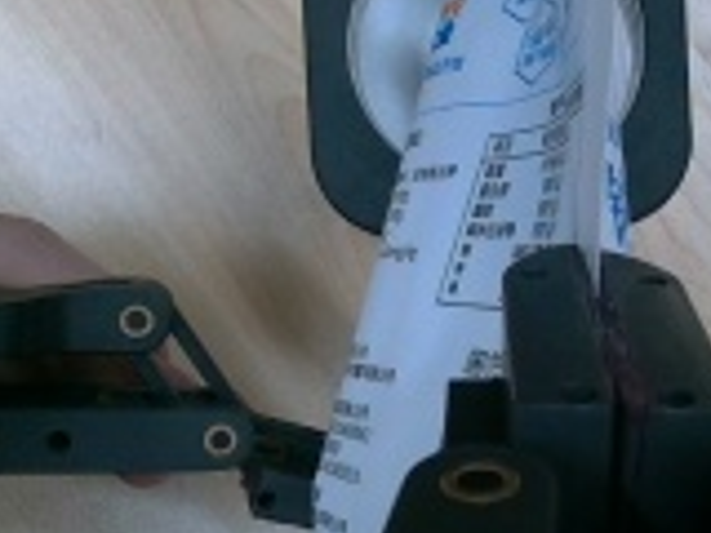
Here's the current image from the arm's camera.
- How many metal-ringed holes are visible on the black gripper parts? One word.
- Three
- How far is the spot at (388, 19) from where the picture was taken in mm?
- 186 mm
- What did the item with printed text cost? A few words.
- Can't tell from the photo.
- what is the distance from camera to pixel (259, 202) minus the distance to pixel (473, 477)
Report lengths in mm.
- 197 mm
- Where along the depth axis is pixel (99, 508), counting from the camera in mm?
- 274 mm
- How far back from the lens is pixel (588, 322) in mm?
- 92 mm
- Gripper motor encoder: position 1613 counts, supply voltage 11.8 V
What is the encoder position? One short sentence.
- The encoder position is 1613 counts.
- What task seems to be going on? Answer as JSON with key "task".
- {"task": "handling a white printed item with the gripper"}
